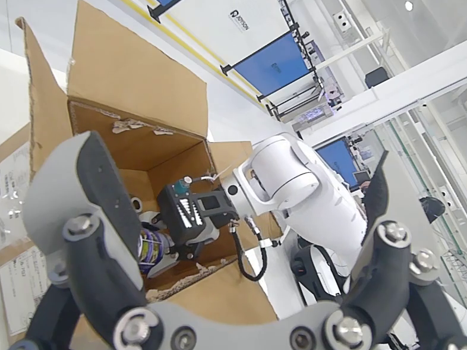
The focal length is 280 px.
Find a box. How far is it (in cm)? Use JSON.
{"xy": [125, 91], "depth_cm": 38.4}
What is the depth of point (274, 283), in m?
2.367
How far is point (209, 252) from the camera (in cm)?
52.9
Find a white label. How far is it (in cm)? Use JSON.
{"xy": [9, 179], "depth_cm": 32.6}
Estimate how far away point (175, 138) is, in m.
0.507
